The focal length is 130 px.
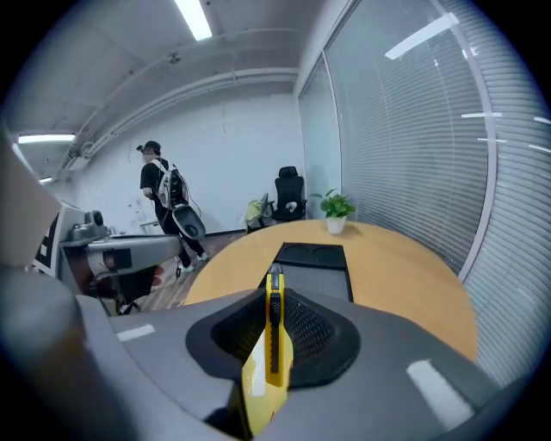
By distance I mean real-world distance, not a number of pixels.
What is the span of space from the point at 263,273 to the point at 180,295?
55.97 inches

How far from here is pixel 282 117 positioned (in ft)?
6.640

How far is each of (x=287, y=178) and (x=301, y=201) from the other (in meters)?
0.495

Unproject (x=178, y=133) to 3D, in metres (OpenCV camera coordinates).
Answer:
(-1.919, -1.801, 1.954)

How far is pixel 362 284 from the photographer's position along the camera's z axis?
339 millimetres

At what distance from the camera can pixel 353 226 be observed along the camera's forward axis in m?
0.704

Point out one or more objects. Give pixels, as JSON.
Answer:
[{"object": "utility knife", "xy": [274, 350]}]

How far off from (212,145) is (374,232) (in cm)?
275.8

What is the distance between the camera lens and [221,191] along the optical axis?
2.419m

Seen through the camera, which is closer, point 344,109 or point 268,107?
point 344,109

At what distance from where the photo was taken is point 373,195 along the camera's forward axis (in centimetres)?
77.0

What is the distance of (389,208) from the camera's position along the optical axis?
64.5 cm

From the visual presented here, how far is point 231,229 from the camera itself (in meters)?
2.669

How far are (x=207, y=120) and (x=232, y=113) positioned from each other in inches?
19.15

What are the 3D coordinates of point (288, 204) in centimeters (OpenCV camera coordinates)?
(25.6, -32.6, 222.9)

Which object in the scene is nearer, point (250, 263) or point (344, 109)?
point (250, 263)

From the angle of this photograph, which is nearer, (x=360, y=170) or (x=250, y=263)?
(x=250, y=263)

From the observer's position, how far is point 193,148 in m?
2.094
